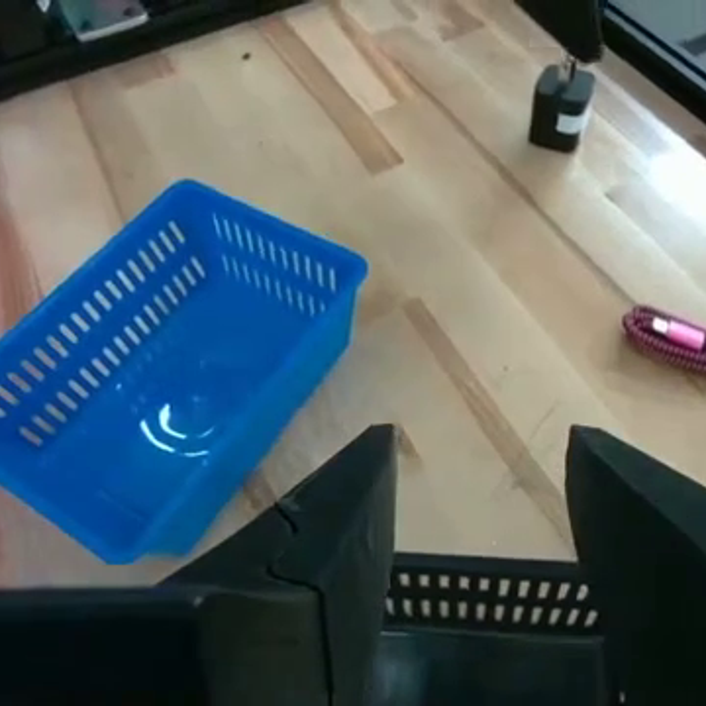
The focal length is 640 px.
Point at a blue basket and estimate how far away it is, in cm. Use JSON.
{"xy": [118, 412], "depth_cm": 30.4}
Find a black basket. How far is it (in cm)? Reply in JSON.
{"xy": [495, 620], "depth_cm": 23.8}
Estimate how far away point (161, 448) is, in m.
0.30
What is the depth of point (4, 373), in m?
0.26
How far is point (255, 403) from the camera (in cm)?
24.4
